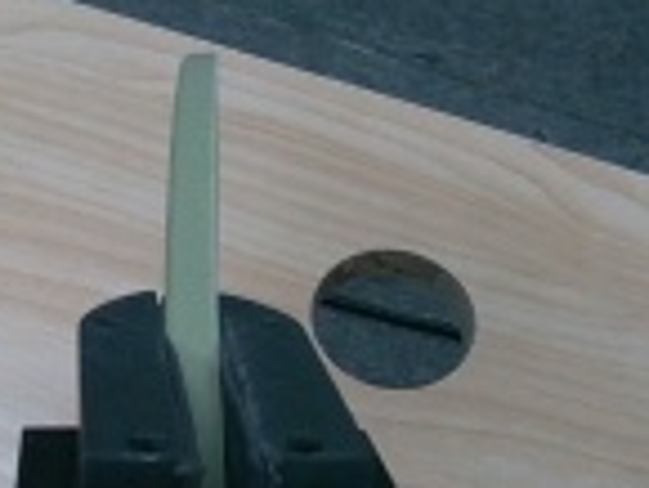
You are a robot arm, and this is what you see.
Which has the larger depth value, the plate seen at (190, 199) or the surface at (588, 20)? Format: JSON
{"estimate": "surface at (588, 20)"}
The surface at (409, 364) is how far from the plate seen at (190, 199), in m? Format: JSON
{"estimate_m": 0.20}
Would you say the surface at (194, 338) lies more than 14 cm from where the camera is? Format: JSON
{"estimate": false}
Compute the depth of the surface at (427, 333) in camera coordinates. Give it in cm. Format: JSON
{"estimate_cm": 32}
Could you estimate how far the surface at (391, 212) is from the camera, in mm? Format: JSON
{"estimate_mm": 337}
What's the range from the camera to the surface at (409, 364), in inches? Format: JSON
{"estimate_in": 12}
